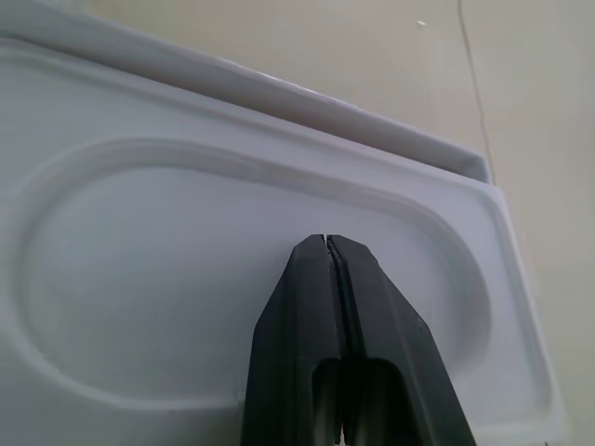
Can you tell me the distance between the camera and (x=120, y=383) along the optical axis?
7.2 centimetres

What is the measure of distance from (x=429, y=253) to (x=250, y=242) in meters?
0.062

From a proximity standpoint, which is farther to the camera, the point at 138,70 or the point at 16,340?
the point at 138,70

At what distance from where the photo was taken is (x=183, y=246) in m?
0.089

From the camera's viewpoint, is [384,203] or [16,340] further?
[384,203]

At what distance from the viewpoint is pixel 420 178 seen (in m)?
0.129

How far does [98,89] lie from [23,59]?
0.053ft

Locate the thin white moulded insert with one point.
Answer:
[187, 270]

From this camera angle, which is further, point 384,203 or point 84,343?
point 384,203

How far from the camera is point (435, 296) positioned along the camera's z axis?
11.7cm

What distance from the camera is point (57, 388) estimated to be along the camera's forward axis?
0.069 metres

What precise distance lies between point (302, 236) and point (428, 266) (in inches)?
1.81

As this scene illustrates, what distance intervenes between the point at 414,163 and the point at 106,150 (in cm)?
10.0

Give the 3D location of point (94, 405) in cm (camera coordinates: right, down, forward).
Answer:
(-3.8, 3.5, 7.0)

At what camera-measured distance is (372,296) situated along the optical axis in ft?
0.219

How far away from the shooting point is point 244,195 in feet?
0.324

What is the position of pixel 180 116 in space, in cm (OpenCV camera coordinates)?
(-2.9, -2.7, 9.4)

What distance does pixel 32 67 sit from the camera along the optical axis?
84 millimetres
